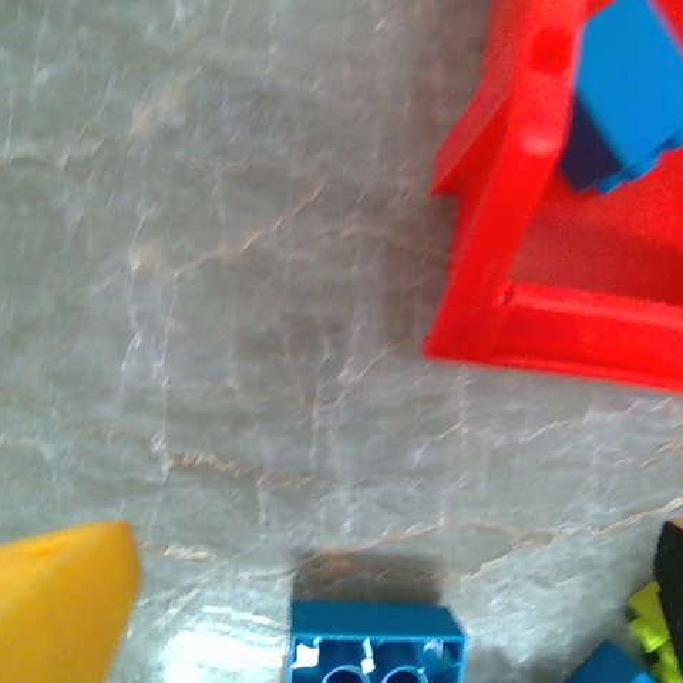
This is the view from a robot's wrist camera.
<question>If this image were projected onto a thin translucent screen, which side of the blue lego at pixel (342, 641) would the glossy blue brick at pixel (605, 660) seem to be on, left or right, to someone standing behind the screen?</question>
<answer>left</answer>
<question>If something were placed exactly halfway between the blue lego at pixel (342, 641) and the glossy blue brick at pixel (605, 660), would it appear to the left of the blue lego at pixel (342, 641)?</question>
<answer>no</answer>
